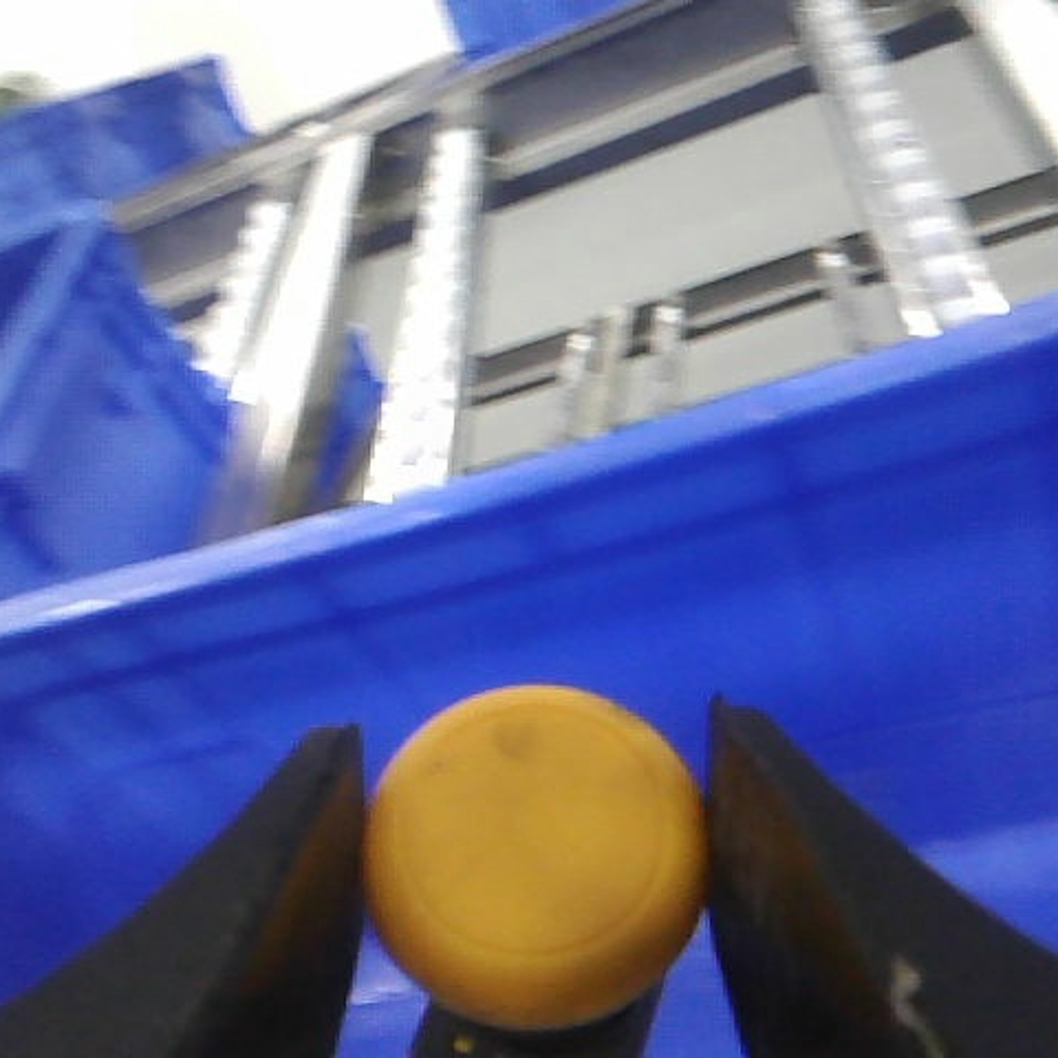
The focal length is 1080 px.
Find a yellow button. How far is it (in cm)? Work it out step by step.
Pixel: (536, 851)
Endpoints: (364, 871), (706, 871)
Size in pixels = 706 - 364 = 342 px
True size ≈ 3.4 cm
Distance = focal length · true size / size in pixels = 1080 · 3.4 / 342 = 10.7 cm
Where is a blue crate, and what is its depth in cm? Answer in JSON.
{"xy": [741, 574], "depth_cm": 30.9}
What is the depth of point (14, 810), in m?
0.355
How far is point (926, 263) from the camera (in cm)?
52.6
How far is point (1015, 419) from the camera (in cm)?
26.8
